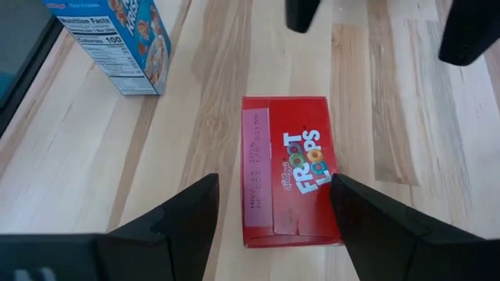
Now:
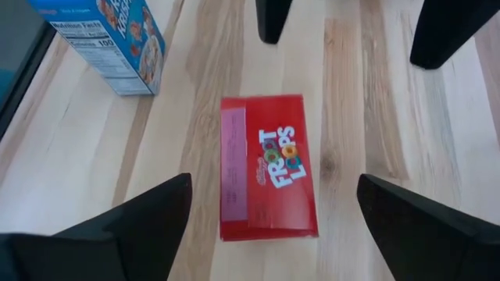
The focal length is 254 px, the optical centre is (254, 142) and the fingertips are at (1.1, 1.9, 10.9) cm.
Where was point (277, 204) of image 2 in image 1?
[302, 210]
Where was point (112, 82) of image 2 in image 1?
[117, 81]
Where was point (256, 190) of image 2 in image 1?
[282, 195]
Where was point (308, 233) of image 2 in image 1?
[336, 241]
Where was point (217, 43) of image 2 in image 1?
[224, 43]
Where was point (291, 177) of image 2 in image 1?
[316, 183]
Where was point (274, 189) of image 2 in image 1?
[300, 194]
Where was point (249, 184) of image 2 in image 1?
[274, 189]
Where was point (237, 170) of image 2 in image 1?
[261, 174]
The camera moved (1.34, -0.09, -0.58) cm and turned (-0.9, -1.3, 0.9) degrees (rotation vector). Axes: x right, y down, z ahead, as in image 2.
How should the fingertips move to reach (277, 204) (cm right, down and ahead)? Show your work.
Match in image 1: (302, 210)
Lens distortion: small
With the camera's turn undone = (302, 210) rotated by (0.9, 1.3, -0.9) degrees = (309, 205)
Shift in x = 309 − 277 = 32 px
Pixels from centre = 309 − 254 = 55 px
Depth = (focal length × move right − pixels from centre × move ahead) / shift = (254 × 1.34 − 55 × (-0.58)) / 32 = (340.36 − (-31.9)) / 32 = 372.26 / 32 = 11.6 cm
Right of the camera = (x − centre x) × depth / focal length = (277 − 254) × 11.6 / 254 = 1.1 cm
Down from the camera = (y − centre y) × depth / focal length = (204 − 142) × 11.6 / 254 = 2.8 cm
From the fingertips = (right, down, depth) − fingertips = (1.1, 2.8, 11.6) − (1.1, 1.9, 10.9) = (0.0, 0.9, 0.7) cm
Between the fingers? maybe
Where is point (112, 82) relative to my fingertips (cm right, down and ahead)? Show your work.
Match in image 1: (117, 81)
Lens distortion: small
With the camera's turn undone = (117, 81) rotated by (0.9, 1.3, -0.9) degrees = (123, 80)
Shift in x = 123 − 112 = 11 px
Pixels from centre = 123 − 254 = -131 px
Depth = (focal length × move right − pixels from centre × move ahead) / shift = (254 × 1.34 − (-131) × (-0.58)) / 11 = (340.36 − 75.98) / 11 = 264.38 / 11 = 24.0 cm
Right of the camera ≈ -13.6 cm
Down from the camera ≈ -5.8 cm
From the fingertips = (right, down, depth) − fingertips = (-13.6, -5.8, 24.0) − (1.1, 1.9, 10.9) = (-14.7, -7.7, 13.1) cm
Between the fingers? no
